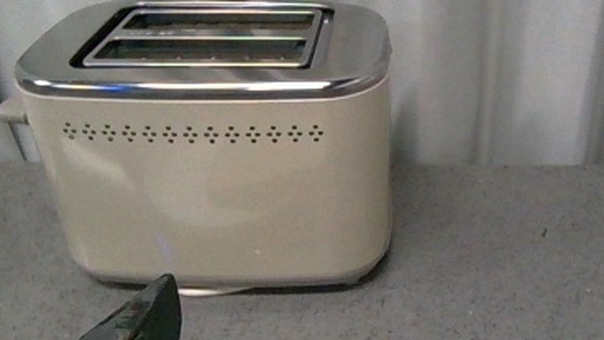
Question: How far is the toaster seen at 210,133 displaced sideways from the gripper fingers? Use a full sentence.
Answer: Centering the tool tip on the toaster seen at 210,133 calls for a sideways translation of 118 millimetres to the left.

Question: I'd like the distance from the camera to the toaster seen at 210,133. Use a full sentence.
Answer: The camera sees the toaster seen at 210,133 at a depth of 416 millimetres.

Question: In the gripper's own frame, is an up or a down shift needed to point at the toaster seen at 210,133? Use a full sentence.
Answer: For pointing at the toaster seen at 210,133, the required vertical shift in the gripper's own frame is down.

